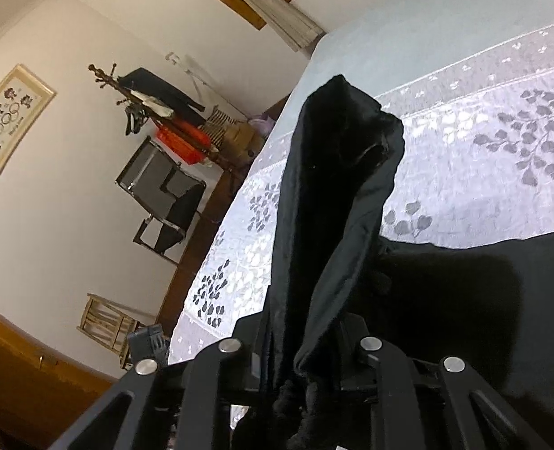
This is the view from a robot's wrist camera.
Weighing the folding chair at column 165, row 195 against the pants at column 344, row 195 for camera distance, the nearer is the pants.
Looking at the point at column 476, row 83 and the bedspread at column 523, row 118, the camera sits closer to the bedspread at column 523, row 118.
The range from the camera to the point at column 107, row 300 is 6 ft.
The point at column 96, row 274 lies at roughly 6 ft from the camera.
